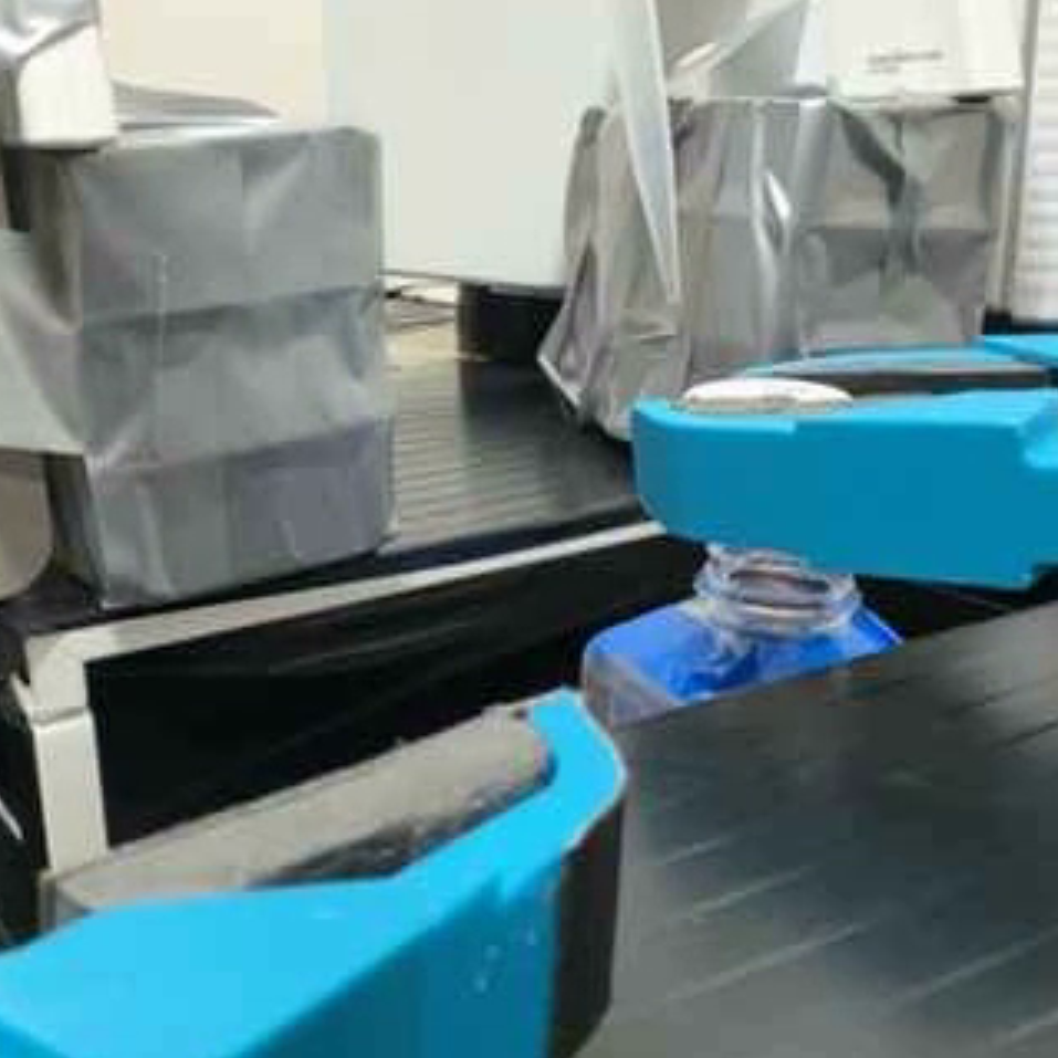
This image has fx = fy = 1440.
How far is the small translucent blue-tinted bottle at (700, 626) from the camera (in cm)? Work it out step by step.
True span ≈ 7.1 cm
Edge pixels: (584, 658), (853, 585)
Span in the image = √((853 - 584)² + (658 - 585)²) = 279 px
Distance from the camera = focal length × true span / span in the image = 1440 × 7.1 / 279 = 36.6 cm
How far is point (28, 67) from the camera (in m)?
0.306
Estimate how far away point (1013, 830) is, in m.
0.238
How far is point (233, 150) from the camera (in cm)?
34.9
